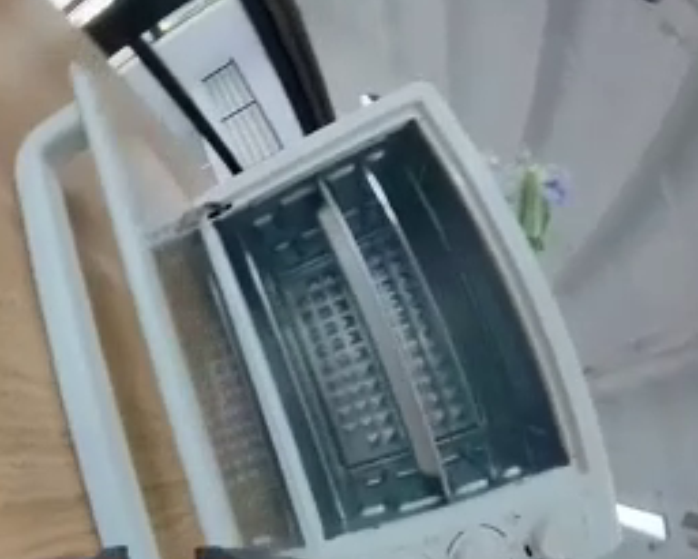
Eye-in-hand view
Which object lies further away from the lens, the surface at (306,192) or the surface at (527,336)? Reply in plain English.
From the camera's viewpoint, the farther of the surface at (306,192) and the surface at (527,336) is the surface at (306,192).
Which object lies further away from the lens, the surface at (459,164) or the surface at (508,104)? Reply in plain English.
From the camera's viewpoint, the farther of the surface at (459,164) and the surface at (508,104) is the surface at (508,104).
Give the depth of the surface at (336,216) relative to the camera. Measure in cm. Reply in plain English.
Measured from the camera, the surface at (336,216) is 39.7 cm away.
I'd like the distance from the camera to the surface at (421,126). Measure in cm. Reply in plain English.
Along the camera's viewing axis, the surface at (421,126) is 38.3 cm out.
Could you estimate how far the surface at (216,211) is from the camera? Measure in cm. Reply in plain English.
The estimated depth of the surface at (216,211) from the camera is 38.4 cm.
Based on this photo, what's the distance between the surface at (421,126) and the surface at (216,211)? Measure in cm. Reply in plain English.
distance from the surface at (421,126) to the surface at (216,211) is roughly 19.9 cm
